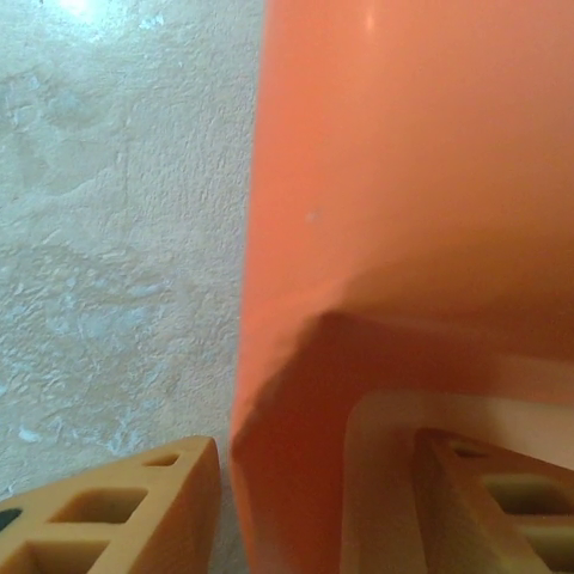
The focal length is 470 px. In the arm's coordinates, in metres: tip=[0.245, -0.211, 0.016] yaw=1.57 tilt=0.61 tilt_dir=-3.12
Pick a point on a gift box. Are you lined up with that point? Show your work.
Gift box: at (379, 480)
Where the gripper would land, going straight down: (312, 453)
Offset right in the image ≈ 0.014 m
Offset up in the image ≈ -0.006 m
Image right, in the arm's axes = (cos(yaw), sin(yaw)) = (cos(1.57), sin(1.57)) = (0.001, 1.000)
Image up, in the arm's axes = (-sin(yaw), cos(yaw)) = (-1.000, 0.001)
Move = offset right × image right + offset up × image up = 0.014 × (0.001, 1.000) + (-0.006) × (-1.000, 0.001) = (0.006, 0.014) m
Target = tip + move = (0.245, -0.211) + (0.006, 0.014) = (0.251, -0.197) m
Distance to move = √(0.006² + 0.014²) = 0.015 m
Lined up (within 0.02 m)? 0.015 < 0.02, so yes
